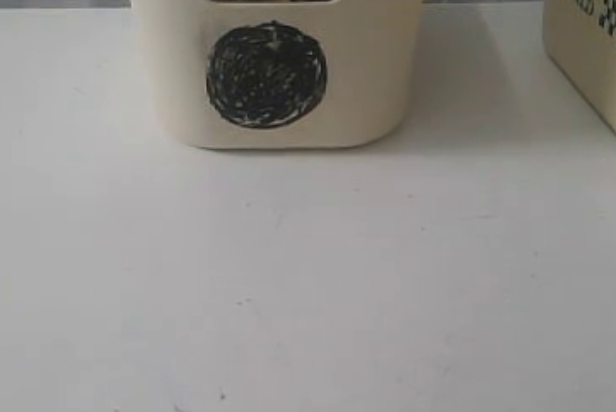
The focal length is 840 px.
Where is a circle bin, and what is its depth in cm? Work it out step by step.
Position in the image: (272, 72)
Edge pixels: (135, 20), (418, 20)
Size in the image = 418 − 135 = 283 px
Actual size ≈ 15.5 cm
Distance = focal length × actual size ÷ size in the image = 840 × 15.5 ÷ 283 = 46.0 cm
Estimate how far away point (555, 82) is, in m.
0.570
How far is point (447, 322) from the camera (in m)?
0.375
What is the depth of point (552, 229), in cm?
43.1
